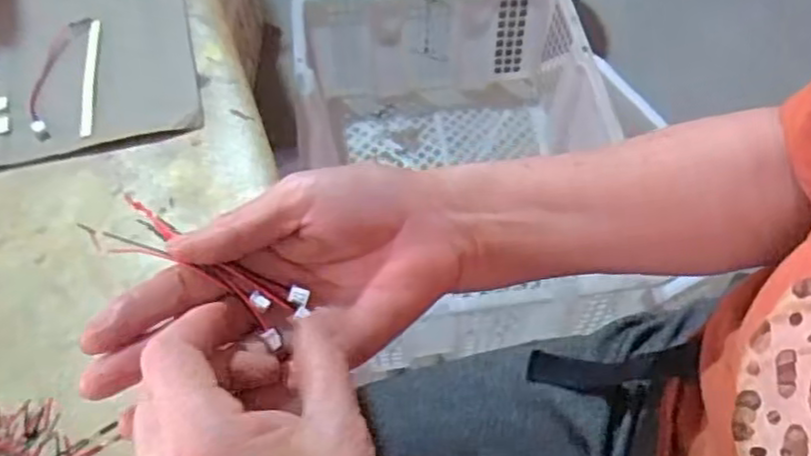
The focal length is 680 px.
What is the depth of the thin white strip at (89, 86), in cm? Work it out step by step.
Edges: (94, 19), (85, 138)
Physical size ≈ 7.2 cm
Size in the image = √((94 - 85)² + (138 - 19)²) = 119 px
Distance = focal length × physical size / size in the image = 680 × 7.2 / 119 = 41.1 cm
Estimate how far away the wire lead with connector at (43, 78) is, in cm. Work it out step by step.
Edges: (84, 18), (37, 138)
Physical size ≈ 7.8 cm
Size in the image = √((84 - 37)² + (138 - 18)²) = 129 px
Distance = focal length × physical size / size in the image = 680 × 7.8 / 129 = 41.1 cm
